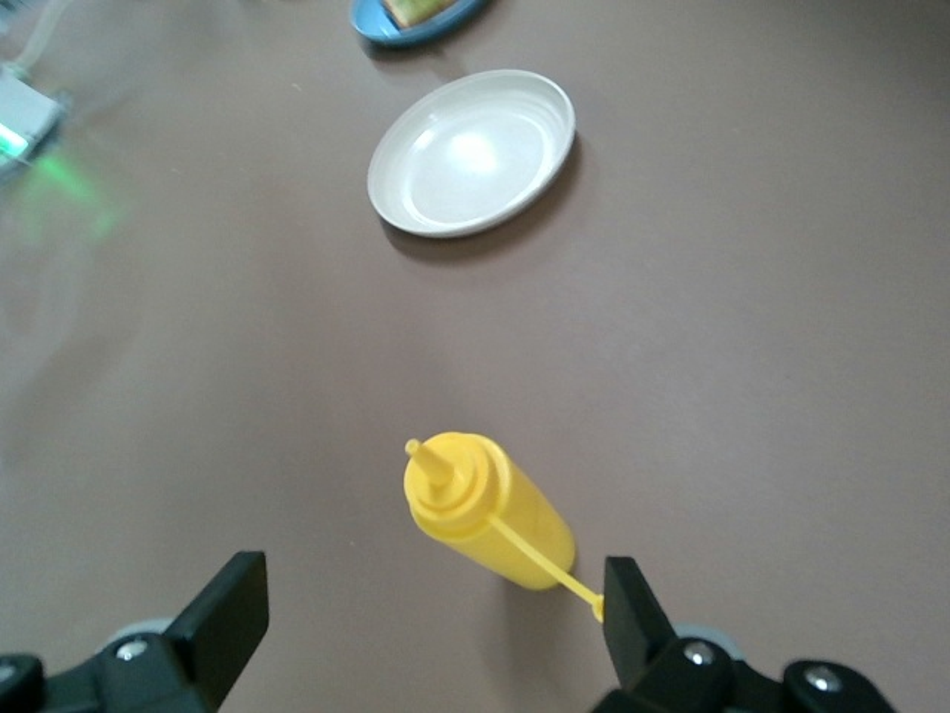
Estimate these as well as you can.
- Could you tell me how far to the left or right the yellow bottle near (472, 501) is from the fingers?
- 0.9 cm right.
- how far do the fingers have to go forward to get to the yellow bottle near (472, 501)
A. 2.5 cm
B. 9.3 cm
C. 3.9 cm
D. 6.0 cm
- D.
